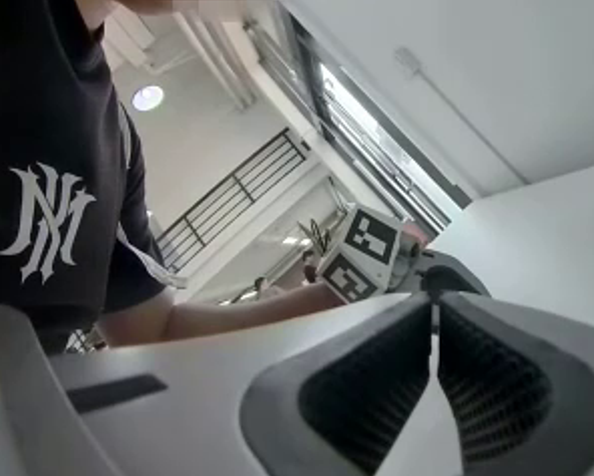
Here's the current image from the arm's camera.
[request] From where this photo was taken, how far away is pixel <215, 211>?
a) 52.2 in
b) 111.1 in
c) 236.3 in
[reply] c
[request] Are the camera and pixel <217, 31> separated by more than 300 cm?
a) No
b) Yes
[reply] b
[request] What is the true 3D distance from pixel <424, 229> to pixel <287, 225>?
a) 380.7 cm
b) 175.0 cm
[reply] a
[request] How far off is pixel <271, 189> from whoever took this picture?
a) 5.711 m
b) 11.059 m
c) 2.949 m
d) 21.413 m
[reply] a
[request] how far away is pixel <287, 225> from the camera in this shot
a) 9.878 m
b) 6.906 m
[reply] b
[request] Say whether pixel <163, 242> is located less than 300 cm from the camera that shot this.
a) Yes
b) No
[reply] b
